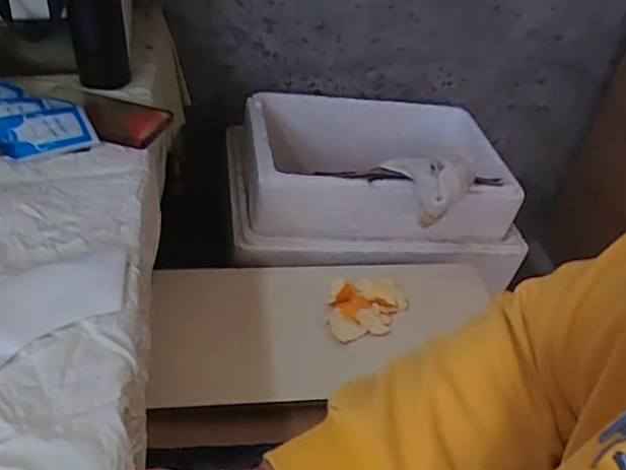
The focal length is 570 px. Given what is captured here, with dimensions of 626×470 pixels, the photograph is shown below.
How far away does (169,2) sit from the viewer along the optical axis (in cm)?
88.7

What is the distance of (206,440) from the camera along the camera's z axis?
2.129 feet

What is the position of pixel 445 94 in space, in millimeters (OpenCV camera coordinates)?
(254, -268, 1096)

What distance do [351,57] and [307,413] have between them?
61.0cm

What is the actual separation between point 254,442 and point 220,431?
40mm

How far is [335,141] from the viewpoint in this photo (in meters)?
1.09

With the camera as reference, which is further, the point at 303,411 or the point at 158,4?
the point at 158,4

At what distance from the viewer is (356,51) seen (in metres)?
0.98

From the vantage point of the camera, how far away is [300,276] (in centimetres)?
82.9

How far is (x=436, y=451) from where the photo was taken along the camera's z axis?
308 millimetres

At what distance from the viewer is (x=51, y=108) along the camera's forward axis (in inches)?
24.82

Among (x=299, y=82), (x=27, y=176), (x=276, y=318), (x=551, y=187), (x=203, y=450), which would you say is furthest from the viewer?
(x=551, y=187)

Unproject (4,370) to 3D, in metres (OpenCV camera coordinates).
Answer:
(-0.225, 0.098, 0.418)

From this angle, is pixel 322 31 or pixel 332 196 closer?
pixel 332 196

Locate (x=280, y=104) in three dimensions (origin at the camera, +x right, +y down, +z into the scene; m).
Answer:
(-0.057, -0.229, 1.002)

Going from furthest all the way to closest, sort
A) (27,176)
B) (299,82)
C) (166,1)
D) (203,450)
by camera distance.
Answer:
(299,82) → (166,1) → (203,450) → (27,176)

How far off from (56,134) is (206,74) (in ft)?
1.36

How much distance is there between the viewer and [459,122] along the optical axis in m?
1.07

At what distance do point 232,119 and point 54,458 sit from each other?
765 mm

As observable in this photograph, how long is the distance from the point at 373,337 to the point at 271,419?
173 millimetres

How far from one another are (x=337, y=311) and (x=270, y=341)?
98 mm

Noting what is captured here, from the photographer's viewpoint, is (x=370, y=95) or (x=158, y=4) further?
(x=370, y=95)

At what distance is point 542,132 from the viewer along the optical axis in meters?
1.19
